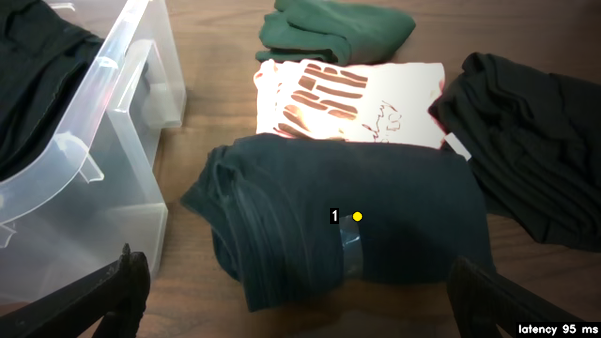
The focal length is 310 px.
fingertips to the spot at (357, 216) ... 0.114 metres.
